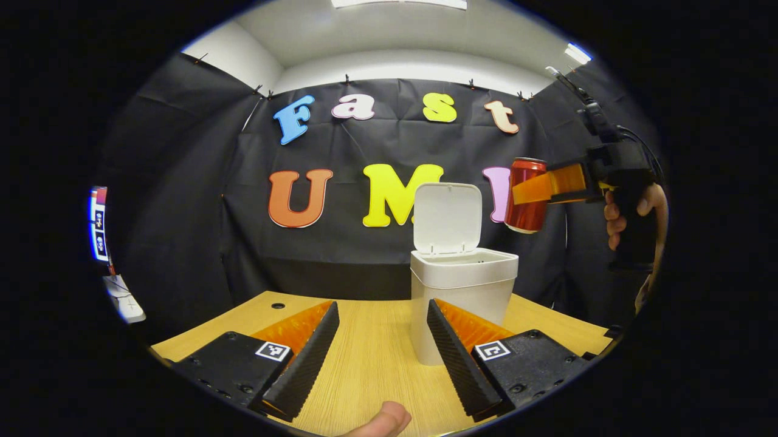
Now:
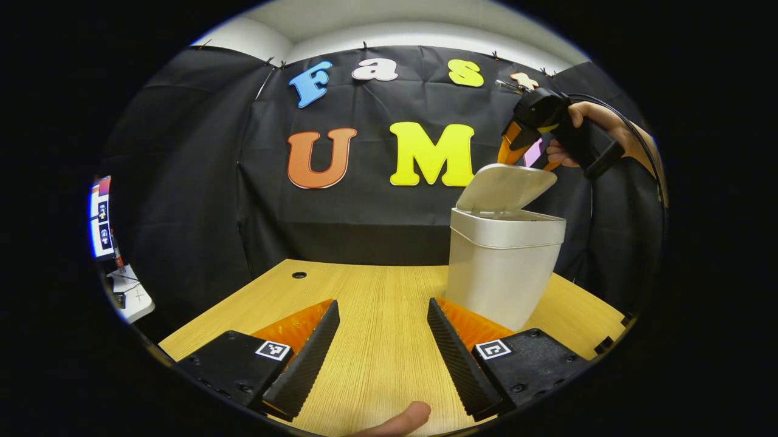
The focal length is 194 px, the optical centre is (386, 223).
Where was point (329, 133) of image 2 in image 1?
[308, 174]
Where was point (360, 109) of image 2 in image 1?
[337, 149]
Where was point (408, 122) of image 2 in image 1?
[380, 164]
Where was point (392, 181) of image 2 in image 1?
[365, 222]
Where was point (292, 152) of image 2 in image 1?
[273, 190]
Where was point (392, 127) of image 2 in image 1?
[366, 170]
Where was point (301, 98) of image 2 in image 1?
[284, 134]
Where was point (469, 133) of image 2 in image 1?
[438, 173]
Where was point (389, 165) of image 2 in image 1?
[362, 207]
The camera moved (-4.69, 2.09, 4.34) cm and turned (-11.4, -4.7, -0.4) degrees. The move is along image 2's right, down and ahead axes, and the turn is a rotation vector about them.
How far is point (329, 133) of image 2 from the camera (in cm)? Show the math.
In image 1: (308, 174)
Lens distortion: too large to triangulate
Depth by eye: about 72.4 cm
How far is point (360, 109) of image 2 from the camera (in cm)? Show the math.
In image 1: (337, 149)
Lens distortion: too large to triangulate
Depth by eye: about 70.9 cm
